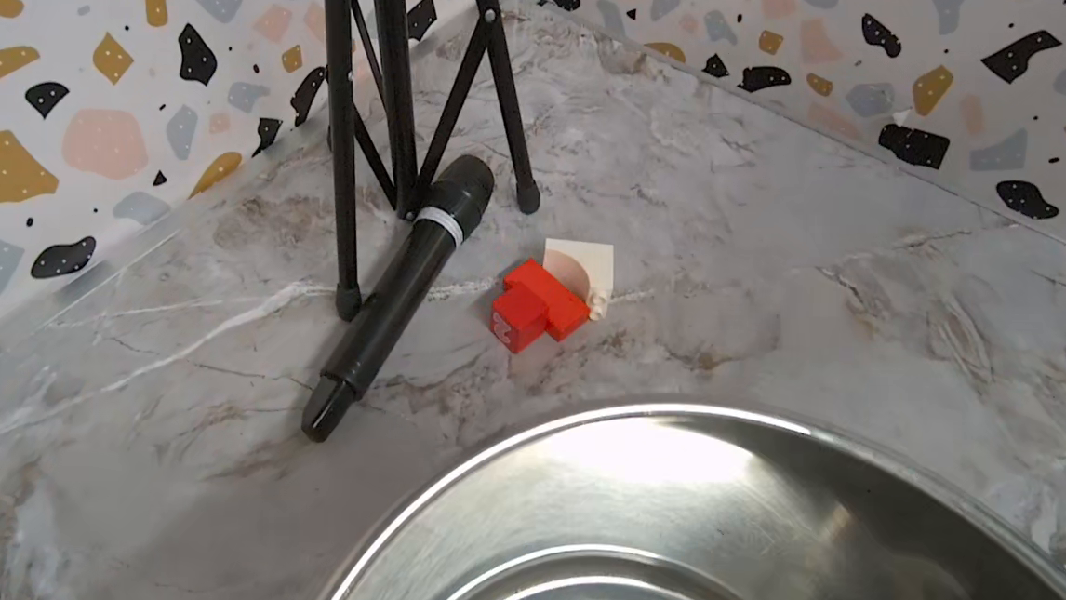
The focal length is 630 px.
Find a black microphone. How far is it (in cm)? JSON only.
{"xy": [454, 206], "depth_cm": 44.8}
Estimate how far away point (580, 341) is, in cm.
43.2
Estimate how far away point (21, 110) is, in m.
0.41
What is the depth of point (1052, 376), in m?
0.42
